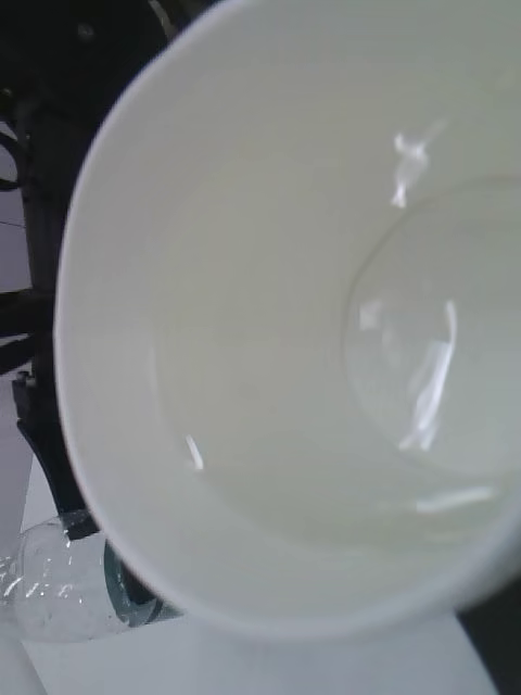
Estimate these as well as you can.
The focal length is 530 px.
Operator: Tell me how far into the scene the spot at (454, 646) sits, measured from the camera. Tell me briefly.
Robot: About 22.1cm from the camera.
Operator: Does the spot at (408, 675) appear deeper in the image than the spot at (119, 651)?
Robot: no
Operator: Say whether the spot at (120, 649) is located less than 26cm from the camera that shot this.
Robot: no
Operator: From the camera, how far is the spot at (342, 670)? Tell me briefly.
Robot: 26.0cm.
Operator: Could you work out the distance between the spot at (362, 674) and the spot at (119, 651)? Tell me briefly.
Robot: ~23.5cm
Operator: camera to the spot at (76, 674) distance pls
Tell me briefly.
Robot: Close to 46.1cm.
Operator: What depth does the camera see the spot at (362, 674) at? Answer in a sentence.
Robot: I'd estimate 25.1cm.
